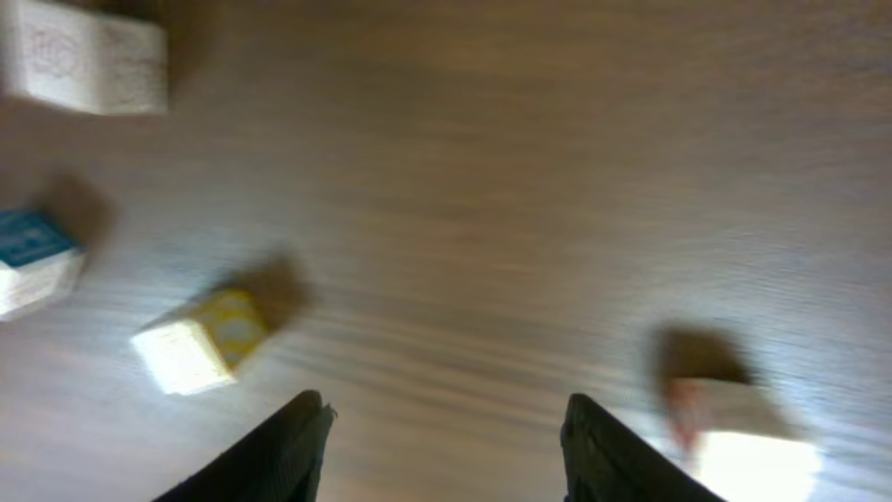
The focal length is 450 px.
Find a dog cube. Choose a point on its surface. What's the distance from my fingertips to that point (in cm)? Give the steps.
Where the fingertips would meet: pixel (440, 415), depth ≈ 9.5 cm
Dog cube: pixel (42, 257), depth ≈ 19.5 cm
Forward = object depth - fingertip depth = 19.5 - 9.5 = 10.0 cm
Right of the fingertips ≈ -17.4 cm
Down from the fingertips ≈ -3.1 cm
Distance = √(forward² + right² + down²) = √(10.0² + (-17.4)² + (-3.1)²) = 20.3 cm
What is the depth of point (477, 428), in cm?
19.9
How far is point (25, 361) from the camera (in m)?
0.24
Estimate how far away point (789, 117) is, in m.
0.14
